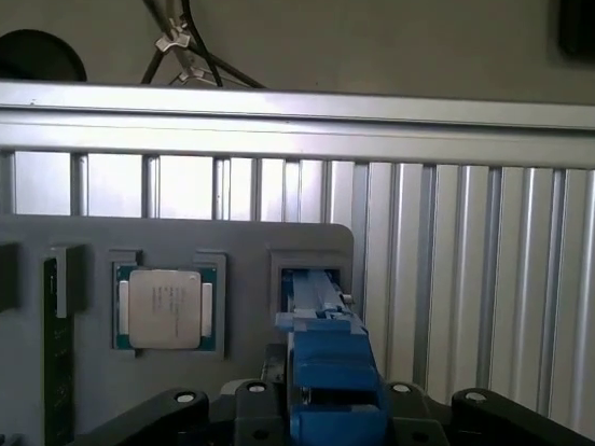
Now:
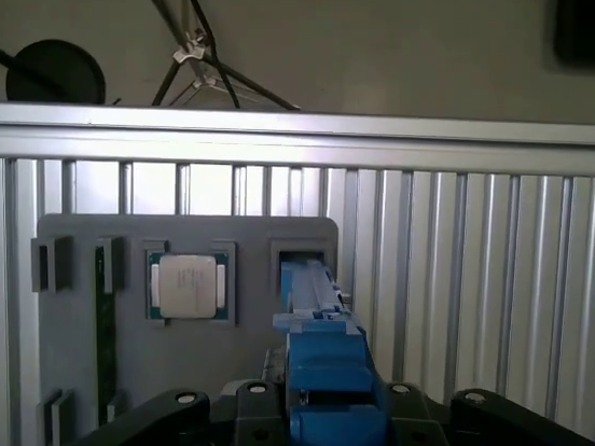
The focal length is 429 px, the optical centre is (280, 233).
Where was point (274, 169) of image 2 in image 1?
[265, 162]
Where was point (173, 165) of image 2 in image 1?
[138, 157]
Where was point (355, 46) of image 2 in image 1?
[350, 37]
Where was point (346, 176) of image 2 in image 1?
[354, 171]
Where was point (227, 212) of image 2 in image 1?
[208, 216]
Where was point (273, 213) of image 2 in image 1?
[264, 218]
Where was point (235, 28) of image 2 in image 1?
[224, 18]
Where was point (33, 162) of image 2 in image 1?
out of view
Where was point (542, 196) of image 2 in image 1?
[589, 193]
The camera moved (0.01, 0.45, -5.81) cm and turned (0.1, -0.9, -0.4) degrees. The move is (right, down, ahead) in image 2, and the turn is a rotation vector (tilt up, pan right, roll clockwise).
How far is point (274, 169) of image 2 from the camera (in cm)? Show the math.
Same point in image 1: (265, 162)
Lens distortion: small
Without the rotation = (265, 162) rotated by (-0.1, 0.9, 0.4) degrees = (272, 163)
Disparity in y = 163 − 169 = -6 px, too small to triangulate
Estimated depth ≈ 30.6 cm
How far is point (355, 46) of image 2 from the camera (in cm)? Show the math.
Same point in image 1: (350, 37)
Lens distortion: small
Without the rotation = (350, 37) rotated by (-0.1, 0.9, 0.4) degrees = (358, 38)
Disparity in y = 38 − 46 = -8 px, too small to triangulate
Estimated depth ≈ 113.3 cm
